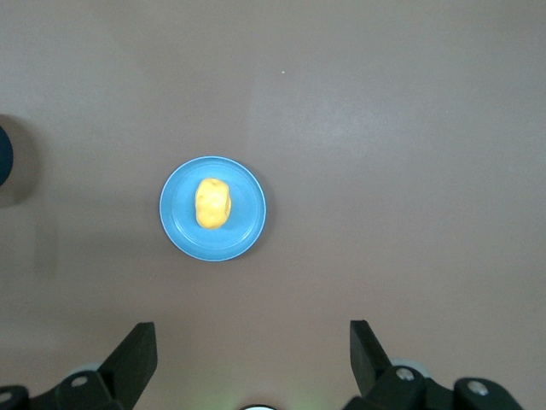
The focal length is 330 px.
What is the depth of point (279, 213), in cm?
64.0
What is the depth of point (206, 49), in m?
0.594
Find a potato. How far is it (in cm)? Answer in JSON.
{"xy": [212, 203], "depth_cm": 58.2}
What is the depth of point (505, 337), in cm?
67.8
